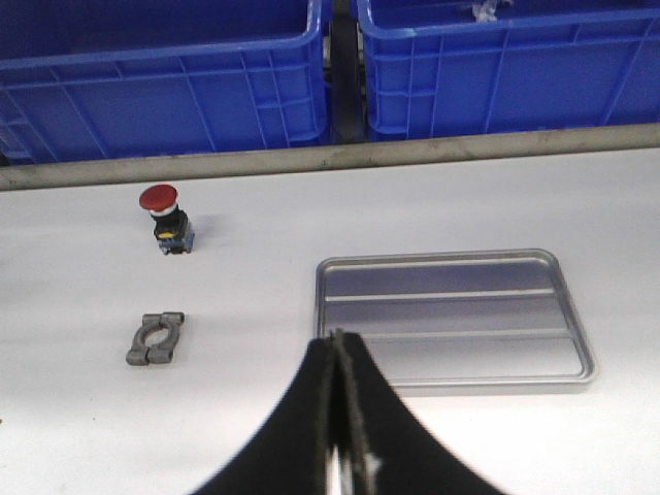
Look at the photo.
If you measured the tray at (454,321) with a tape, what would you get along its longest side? close to 23 cm
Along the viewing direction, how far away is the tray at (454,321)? The camera is 46 cm from the tray at (454,321).
